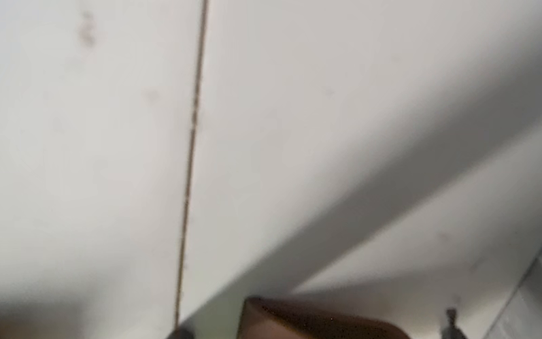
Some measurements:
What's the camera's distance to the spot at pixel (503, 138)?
Around 8.0 cm.
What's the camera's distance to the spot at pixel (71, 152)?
Around 7.2 cm.
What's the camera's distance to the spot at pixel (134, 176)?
Around 7.7 cm.
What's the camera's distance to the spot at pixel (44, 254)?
Around 8.5 cm.
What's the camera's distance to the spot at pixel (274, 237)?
Around 9.0 cm.
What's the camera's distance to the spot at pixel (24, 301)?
Around 9.2 cm.
